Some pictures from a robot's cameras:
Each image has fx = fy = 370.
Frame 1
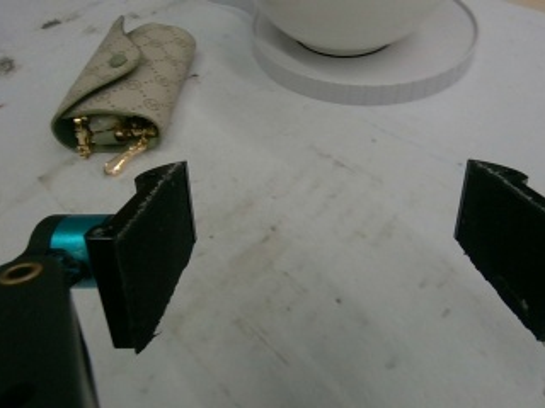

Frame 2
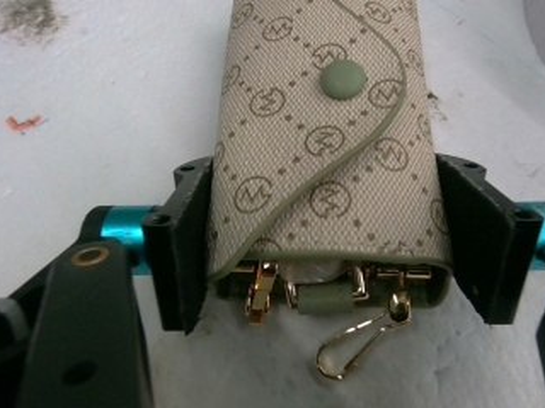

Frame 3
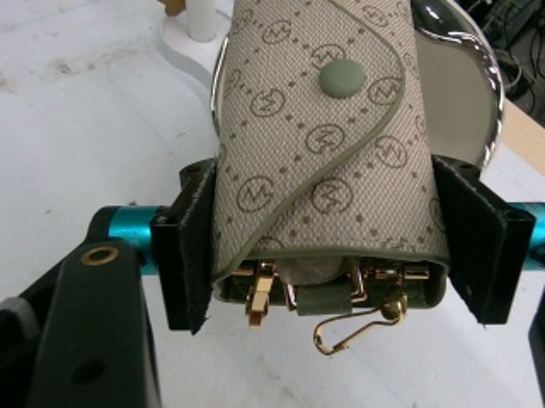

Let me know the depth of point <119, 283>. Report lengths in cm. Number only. 6.5
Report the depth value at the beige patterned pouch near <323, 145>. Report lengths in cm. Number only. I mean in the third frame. 8.9
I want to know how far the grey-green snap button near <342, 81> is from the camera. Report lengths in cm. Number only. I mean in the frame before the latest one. 7.9
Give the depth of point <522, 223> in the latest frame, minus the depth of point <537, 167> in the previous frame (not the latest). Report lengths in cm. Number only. -3.8
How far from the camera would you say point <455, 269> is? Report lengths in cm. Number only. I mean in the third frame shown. 8.9
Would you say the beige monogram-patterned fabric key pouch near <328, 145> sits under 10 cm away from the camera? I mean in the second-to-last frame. yes
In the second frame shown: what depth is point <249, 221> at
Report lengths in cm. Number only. 7.2
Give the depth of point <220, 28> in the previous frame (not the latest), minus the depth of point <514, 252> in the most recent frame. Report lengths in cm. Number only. 6.9
